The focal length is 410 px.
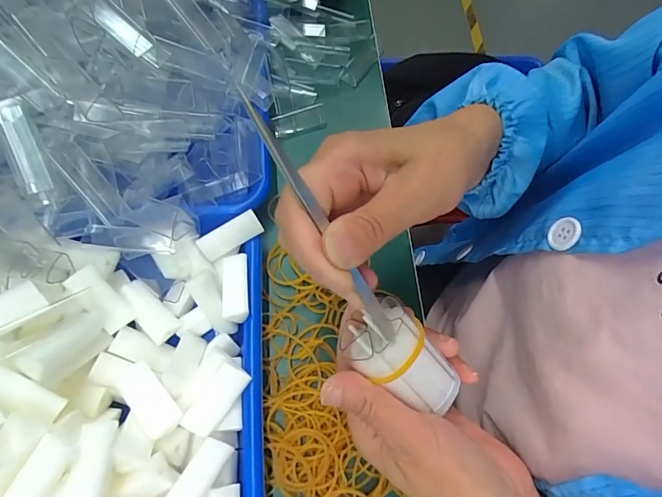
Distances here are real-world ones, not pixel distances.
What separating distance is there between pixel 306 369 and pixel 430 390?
103 millimetres

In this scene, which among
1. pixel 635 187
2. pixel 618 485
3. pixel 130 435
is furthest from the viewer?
pixel 130 435

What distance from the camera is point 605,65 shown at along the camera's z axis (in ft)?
0.910

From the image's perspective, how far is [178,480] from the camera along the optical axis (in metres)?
0.228

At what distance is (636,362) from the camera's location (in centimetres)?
19.1

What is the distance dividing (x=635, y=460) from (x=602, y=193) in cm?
13.2

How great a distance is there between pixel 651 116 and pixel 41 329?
39.0 centimetres

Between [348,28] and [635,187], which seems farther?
[348,28]

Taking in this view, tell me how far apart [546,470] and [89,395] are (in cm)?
26.8

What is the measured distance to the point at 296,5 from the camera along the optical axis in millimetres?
399

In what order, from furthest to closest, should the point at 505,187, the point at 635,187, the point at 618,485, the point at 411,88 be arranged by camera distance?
1. the point at 411,88
2. the point at 505,187
3. the point at 635,187
4. the point at 618,485

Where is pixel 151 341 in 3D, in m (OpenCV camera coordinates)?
(-0.121, 0.063, 0.274)

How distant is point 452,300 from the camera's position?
41.2 cm

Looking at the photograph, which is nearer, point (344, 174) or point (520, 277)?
point (344, 174)

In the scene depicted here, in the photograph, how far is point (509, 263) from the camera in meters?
0.294

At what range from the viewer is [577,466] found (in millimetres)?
199

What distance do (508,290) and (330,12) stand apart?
0.314 meters

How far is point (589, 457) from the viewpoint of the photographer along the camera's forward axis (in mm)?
196

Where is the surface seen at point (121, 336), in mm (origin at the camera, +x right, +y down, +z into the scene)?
(-137, 57, 267)

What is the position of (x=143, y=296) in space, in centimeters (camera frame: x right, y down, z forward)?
(-12.9, 3.3, 27.9)

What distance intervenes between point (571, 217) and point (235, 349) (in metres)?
0.231

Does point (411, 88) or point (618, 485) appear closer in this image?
point (618, 485)

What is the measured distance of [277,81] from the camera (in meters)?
0.374
